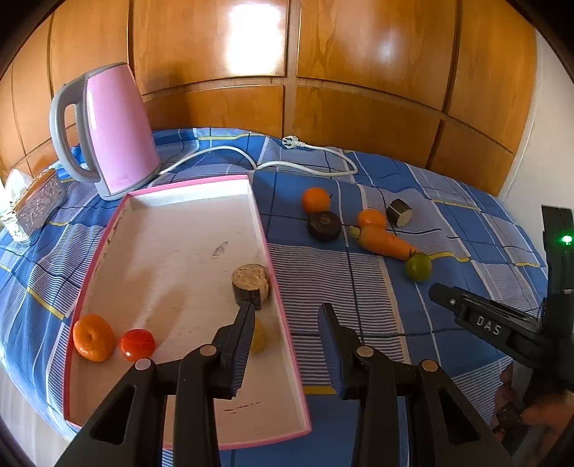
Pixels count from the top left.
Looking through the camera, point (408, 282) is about 8.5 inches away.
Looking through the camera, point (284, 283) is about 8.2 inches away.
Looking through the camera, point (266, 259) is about 7.4 inches away.
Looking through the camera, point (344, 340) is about 3.3 inches away.
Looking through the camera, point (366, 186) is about 13.2 inches away.
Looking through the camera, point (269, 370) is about 5.7 inches away.
